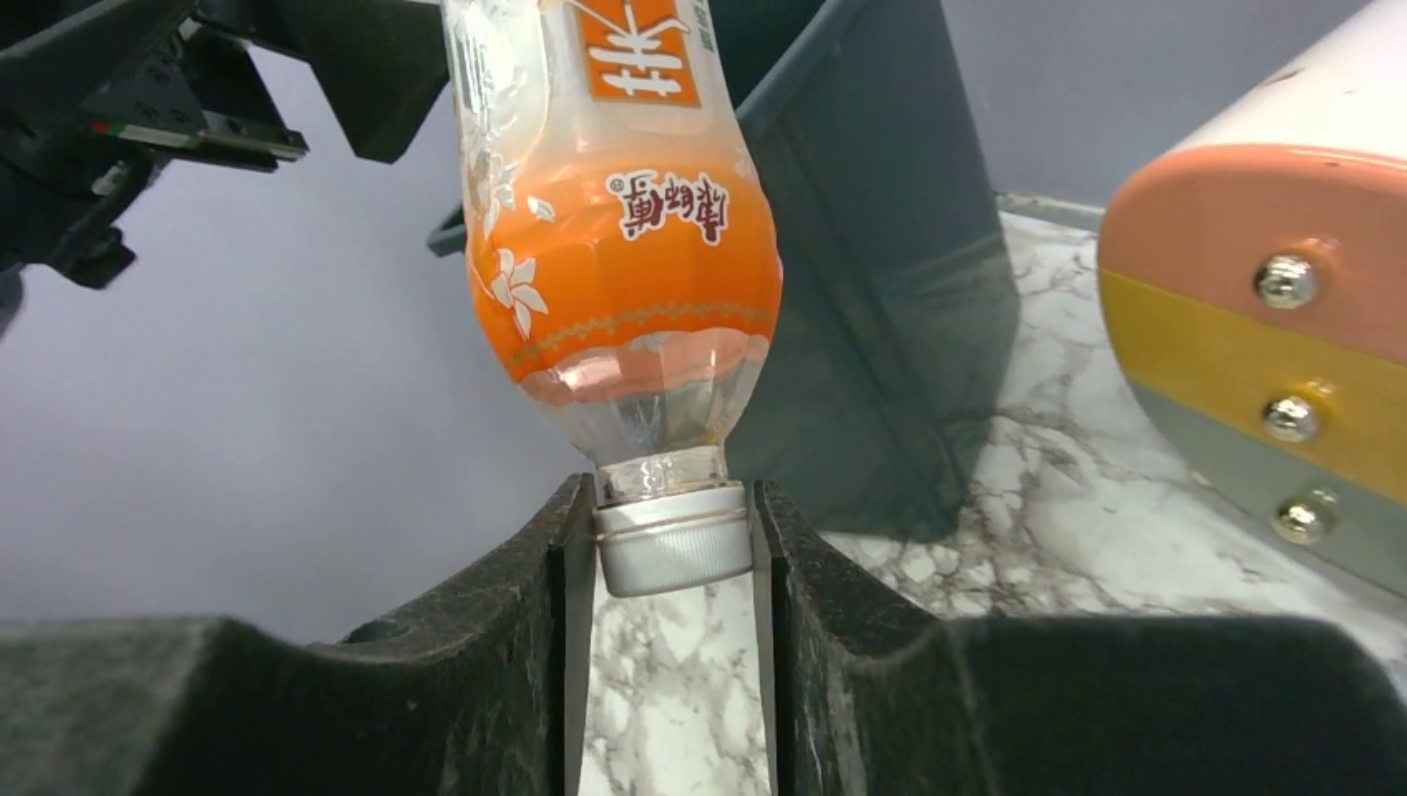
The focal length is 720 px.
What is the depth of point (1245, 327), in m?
0.307
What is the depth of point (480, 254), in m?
0.129
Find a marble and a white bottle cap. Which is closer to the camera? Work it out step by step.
Marble: at (1097, 534), depth ≈ 46.0 cm
White bottle cap: at (671, 539), depth ≈ 12.5 cm
Compare the depths: 12.5 < 46.0
Closer: white bottle cap
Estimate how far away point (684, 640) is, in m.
0.577
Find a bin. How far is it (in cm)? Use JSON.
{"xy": [866, 418], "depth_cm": 42.8}
